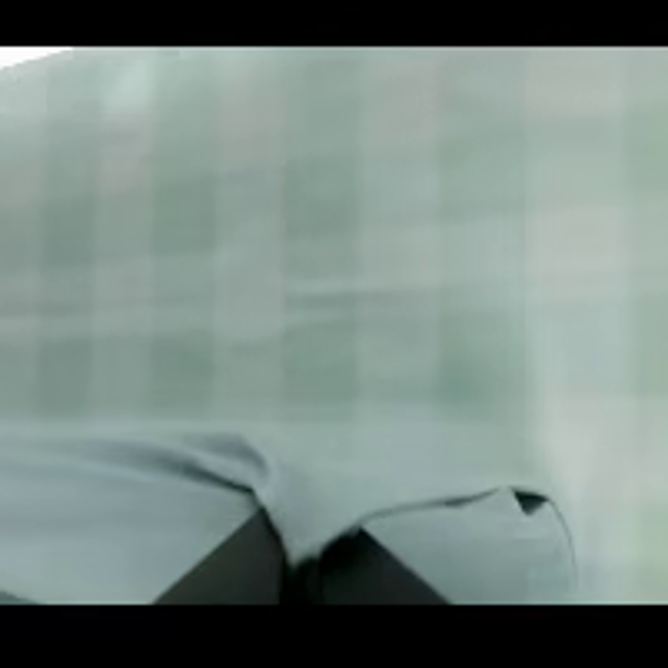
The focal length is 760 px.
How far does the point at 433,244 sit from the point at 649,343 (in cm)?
10.3

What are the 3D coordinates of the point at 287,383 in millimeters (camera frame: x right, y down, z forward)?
(-23, 25, 378)

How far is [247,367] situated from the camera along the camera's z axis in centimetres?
38.8

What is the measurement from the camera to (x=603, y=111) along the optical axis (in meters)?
0.34

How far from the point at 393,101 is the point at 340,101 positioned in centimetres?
2.8

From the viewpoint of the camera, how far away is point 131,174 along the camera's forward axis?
43.0 cm

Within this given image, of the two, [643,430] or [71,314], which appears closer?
[643,430]

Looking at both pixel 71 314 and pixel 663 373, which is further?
pixel 71 314

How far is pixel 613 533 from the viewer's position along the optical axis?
0.32m

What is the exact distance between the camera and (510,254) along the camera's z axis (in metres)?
0.35

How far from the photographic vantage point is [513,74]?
0.36 m

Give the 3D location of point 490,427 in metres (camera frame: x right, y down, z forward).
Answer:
(0.069, 0.041, 0.339)

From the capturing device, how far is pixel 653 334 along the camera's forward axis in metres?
0.32

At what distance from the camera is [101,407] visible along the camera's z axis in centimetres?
42.0

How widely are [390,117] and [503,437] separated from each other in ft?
0.53

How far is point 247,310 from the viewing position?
391 mm

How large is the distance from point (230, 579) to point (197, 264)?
286 millimetres

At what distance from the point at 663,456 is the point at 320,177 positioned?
203 millimetres

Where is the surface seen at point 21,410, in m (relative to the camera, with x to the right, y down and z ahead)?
(-0.185, 0.045, 0.441)

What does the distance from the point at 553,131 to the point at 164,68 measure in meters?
0.22
